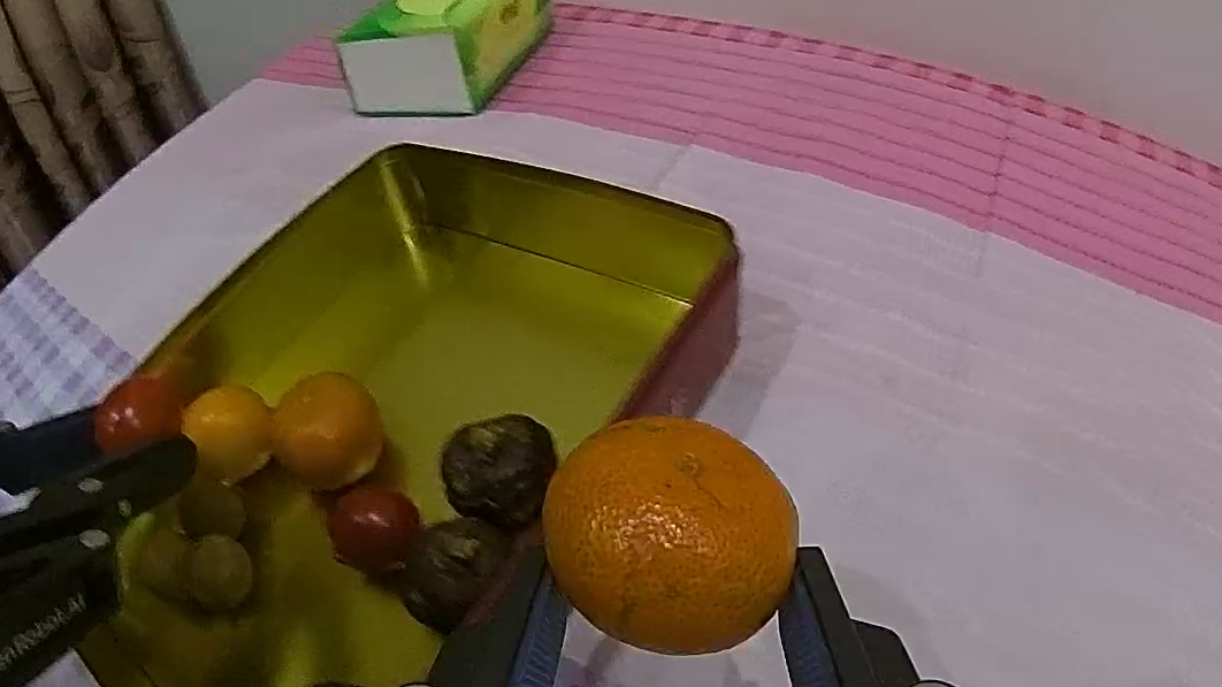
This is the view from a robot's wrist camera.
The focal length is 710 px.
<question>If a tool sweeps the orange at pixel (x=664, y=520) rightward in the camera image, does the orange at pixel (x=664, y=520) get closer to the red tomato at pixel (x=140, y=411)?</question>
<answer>No</answer>
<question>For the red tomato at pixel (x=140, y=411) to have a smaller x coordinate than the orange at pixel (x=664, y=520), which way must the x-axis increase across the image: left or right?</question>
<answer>Right</answer>
